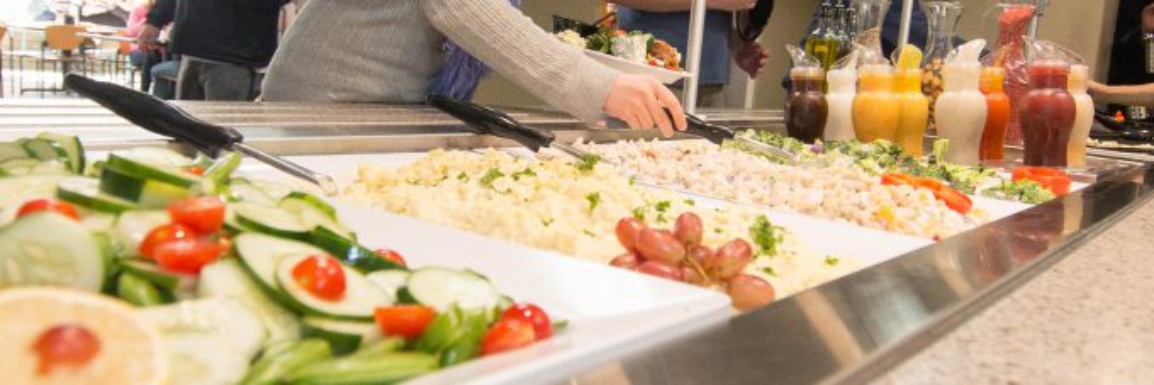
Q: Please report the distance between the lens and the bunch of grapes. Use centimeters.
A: Estimated at 103.4 centimeters.
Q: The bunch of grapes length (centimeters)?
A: I'd guess 11.5 centimeters.
